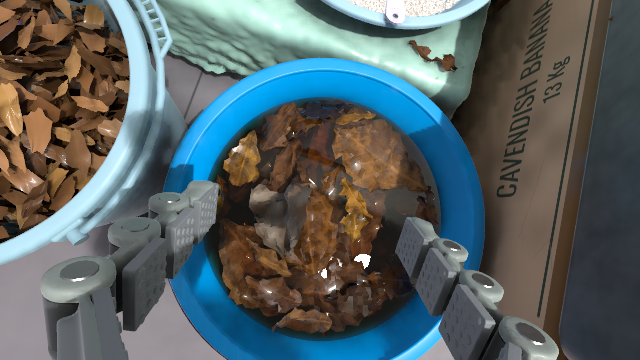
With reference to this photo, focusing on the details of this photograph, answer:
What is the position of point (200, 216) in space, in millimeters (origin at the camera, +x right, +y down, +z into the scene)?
(-52, 16, 127)

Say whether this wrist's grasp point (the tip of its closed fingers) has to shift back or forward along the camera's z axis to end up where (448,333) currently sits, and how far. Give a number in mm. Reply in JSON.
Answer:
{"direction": "back", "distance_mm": 42}

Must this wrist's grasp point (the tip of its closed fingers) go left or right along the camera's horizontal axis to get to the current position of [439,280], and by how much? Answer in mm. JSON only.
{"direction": "right", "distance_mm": 52}

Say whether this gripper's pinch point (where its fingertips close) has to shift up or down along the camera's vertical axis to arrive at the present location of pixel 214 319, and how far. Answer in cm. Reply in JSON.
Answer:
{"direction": "down", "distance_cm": 10.2}

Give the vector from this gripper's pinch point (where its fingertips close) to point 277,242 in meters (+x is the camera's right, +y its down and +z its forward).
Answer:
(-0.040, 0.042, 0.157)

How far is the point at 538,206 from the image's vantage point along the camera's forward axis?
0.891ft

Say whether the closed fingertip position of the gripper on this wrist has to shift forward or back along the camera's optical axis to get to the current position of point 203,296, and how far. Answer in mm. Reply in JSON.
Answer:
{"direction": "forward", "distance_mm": 121}

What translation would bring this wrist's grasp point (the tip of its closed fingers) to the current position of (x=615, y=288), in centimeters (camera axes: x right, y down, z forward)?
(17.9, 4.1, 2.5)

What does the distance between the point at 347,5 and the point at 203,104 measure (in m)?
0.257

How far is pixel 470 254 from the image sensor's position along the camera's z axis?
29.7cm

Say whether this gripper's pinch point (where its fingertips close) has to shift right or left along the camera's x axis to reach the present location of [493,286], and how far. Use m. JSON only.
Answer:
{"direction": "right", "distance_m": 0.068}

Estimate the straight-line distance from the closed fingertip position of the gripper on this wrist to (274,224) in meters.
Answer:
0.167

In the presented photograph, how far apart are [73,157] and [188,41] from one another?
0.213 m

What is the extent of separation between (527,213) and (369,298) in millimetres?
176

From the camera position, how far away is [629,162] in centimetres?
18.7

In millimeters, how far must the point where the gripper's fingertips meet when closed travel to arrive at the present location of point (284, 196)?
152

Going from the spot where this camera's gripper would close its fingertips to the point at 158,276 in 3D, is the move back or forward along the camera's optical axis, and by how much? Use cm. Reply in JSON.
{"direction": "back", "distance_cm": 5.5}

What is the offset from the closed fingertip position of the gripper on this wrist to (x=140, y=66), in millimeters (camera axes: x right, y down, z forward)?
(-125, -105, 62)

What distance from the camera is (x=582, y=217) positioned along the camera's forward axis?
213 mm

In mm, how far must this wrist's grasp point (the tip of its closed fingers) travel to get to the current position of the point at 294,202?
134
